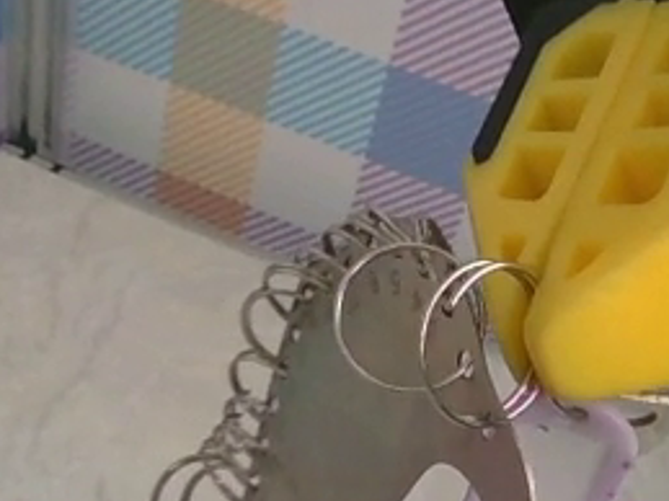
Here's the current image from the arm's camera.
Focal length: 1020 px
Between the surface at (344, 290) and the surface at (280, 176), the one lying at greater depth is the surface at (280, 176).
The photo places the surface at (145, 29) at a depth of 812 mm.
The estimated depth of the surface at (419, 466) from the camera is 154 mm.
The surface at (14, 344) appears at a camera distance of 688 mm.
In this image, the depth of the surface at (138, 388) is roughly 679 mm.
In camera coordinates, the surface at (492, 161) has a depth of 167 mm.
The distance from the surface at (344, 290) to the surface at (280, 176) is 691 mm.
